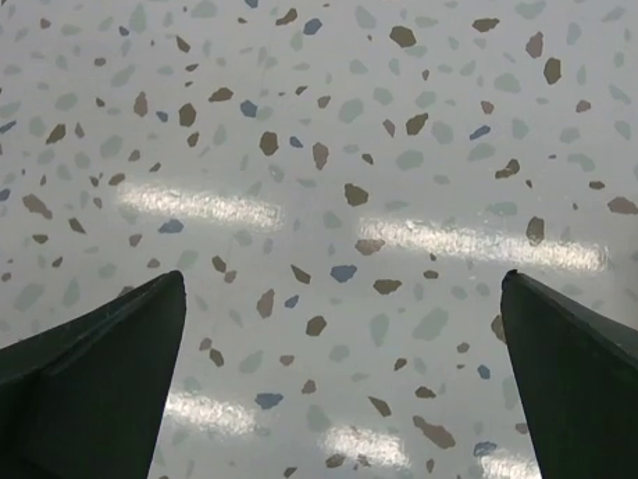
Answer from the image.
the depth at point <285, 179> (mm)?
407 millimetres
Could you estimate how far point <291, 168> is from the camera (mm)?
407 millimetres
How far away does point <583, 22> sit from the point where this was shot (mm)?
383 millimetres
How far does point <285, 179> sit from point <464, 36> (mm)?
171 millimetres
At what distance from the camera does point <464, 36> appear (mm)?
398 millimetres
